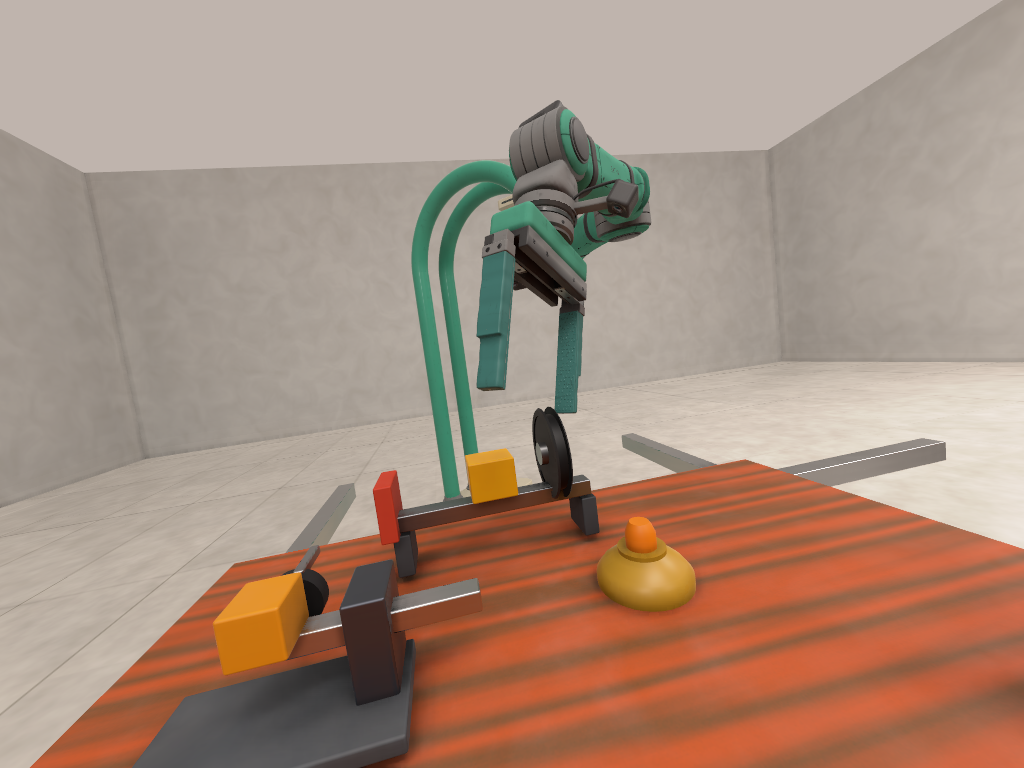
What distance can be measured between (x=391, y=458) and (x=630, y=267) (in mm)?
5816

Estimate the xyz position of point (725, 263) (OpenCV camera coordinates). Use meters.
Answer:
(4.394, -2.480, 7.798)

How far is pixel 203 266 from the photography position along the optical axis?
6.026 metres

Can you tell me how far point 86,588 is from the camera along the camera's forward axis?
6.626 feet

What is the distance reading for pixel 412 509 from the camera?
0.414 m

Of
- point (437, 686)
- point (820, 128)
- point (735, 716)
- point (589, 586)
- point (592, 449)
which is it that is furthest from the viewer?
point (820, 128)

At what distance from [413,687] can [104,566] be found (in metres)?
3.210

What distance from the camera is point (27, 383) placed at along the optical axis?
4472 millimetres

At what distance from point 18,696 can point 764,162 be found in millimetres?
11062

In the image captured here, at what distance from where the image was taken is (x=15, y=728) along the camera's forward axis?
1.178m

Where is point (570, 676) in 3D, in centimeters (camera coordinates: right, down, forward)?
(4.1, 20.5, 26.5)

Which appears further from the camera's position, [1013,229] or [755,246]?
[755,246]

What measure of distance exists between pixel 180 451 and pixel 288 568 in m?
7.653

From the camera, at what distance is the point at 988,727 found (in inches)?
7.95

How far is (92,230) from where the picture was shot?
5662 millimetres

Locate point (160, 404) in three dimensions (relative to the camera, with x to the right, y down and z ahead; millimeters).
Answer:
(-5594, 326, 6030)

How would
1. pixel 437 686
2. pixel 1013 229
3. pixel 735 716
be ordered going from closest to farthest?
pixel 735 716
pixel 437 686
pixel 1013 229

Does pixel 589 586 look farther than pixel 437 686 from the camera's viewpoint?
Yes

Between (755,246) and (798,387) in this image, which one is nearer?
(798,387)

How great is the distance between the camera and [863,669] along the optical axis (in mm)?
243

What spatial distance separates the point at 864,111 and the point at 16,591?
10.831m

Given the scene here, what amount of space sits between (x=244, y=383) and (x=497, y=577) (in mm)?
7315

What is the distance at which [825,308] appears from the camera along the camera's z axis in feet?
23.426
